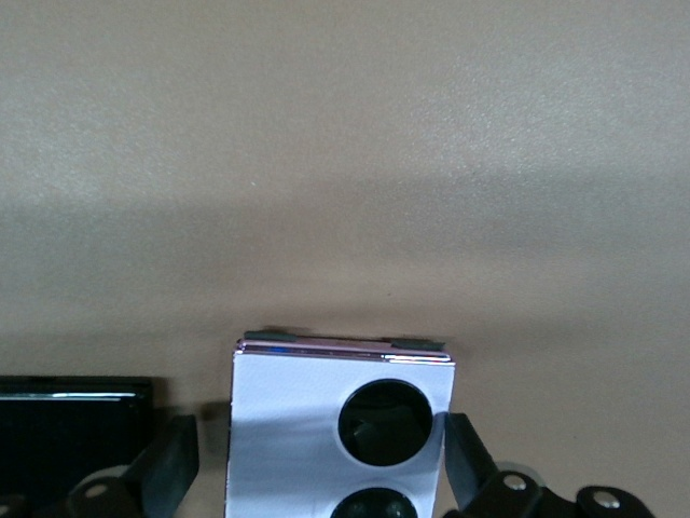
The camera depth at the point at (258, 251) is 5.6 inches.
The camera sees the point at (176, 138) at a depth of 5.2 inches.
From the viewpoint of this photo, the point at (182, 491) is 5.5 inches away.
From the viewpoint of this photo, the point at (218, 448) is 6.1 inches away.
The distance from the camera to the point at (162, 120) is 5.2 inches.
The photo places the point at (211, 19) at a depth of 5.0 inches.
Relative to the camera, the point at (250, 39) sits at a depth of 5.1 inches.
